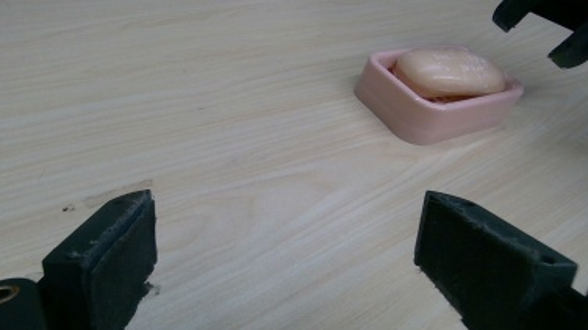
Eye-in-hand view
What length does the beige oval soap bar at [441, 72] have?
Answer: 8.8 centimeters.
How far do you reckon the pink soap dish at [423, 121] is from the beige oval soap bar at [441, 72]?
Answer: 4.5 centimeters.
